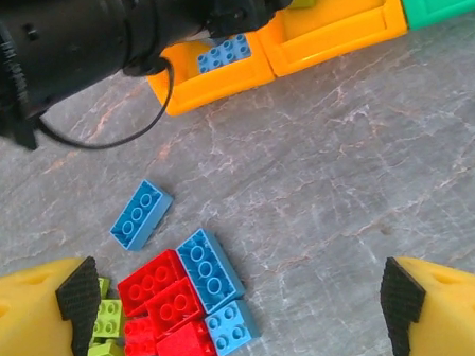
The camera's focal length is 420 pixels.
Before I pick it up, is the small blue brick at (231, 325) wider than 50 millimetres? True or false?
false
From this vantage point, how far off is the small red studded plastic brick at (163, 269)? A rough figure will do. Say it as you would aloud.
three hundred seventy-six millimetres
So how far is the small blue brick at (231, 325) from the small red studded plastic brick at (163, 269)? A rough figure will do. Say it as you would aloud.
eighty-three millimetres
